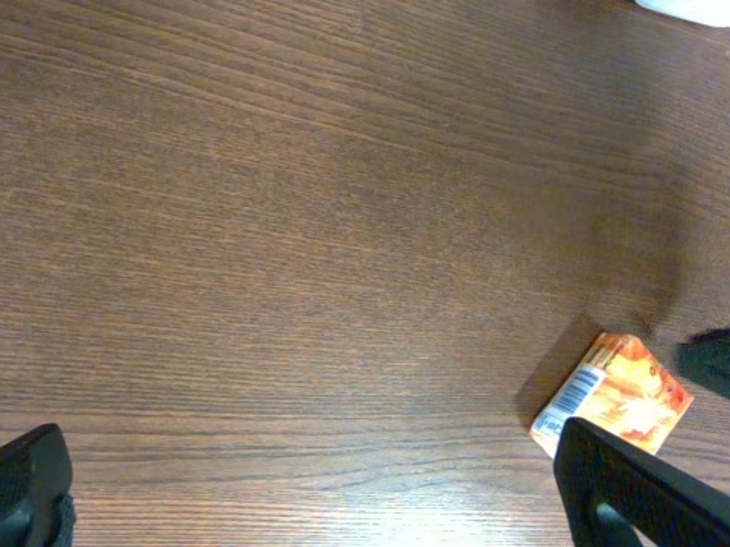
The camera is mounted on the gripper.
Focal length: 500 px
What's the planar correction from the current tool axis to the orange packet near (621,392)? Move the gripper 156 mm to the right and 90 mm down.
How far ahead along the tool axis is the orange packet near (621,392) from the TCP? Looks like 126 mm.
